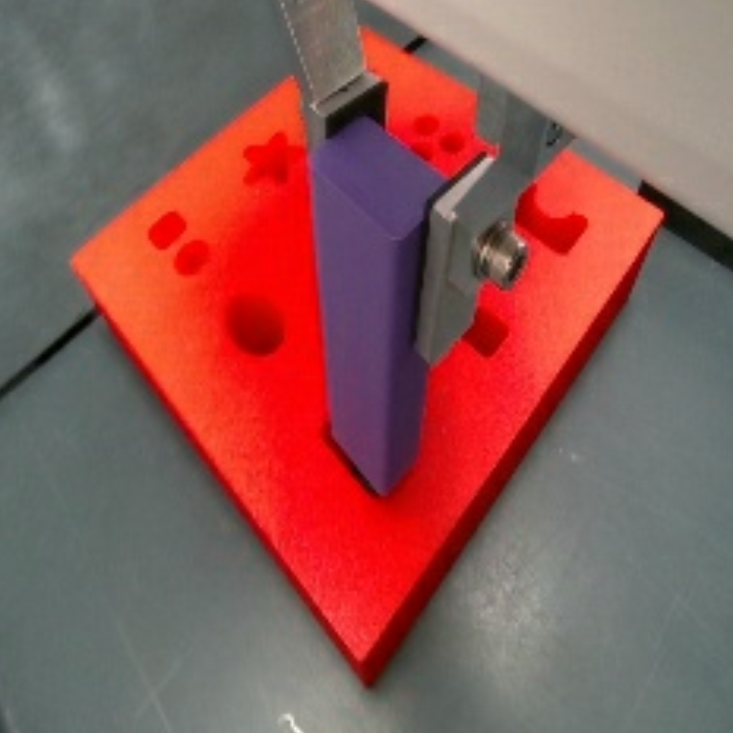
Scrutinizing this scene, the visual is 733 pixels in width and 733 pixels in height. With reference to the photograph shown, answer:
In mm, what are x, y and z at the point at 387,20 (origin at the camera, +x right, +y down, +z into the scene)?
(17, -214, 410)

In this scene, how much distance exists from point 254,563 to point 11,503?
0.14 m

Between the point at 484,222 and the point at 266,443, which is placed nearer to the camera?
the point at 484,222

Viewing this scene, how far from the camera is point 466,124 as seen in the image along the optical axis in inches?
11.81

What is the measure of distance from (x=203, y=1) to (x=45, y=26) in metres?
0.10

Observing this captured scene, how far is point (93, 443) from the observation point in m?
0.28

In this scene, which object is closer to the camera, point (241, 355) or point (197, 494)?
point (241, 355)

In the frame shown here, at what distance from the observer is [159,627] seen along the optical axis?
23.1cm

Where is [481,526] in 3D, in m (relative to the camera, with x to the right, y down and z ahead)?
(0.057, 0.059, 0.244)

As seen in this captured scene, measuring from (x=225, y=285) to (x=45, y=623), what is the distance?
15.2 centimetres

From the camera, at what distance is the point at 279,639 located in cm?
22.6

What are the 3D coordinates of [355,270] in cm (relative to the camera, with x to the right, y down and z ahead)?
(-0.3, -1.8, 12.6)

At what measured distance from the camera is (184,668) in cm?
22.3

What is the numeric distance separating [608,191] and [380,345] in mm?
198

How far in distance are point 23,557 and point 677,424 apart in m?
0.35

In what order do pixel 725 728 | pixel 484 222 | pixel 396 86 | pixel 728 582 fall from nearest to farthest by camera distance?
pixel 484 222, pixel 725 728, pixel 728 582, pixel 396 86

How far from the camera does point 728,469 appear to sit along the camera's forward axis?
249mm

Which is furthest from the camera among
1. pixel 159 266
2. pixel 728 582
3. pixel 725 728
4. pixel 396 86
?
pixel 396 86

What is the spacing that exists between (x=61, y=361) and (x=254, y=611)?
18.0cm

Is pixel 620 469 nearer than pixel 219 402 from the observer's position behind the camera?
No

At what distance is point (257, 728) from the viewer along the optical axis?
0.691 ft

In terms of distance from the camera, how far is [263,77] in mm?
364

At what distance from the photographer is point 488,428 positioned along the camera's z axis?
8.33 inches
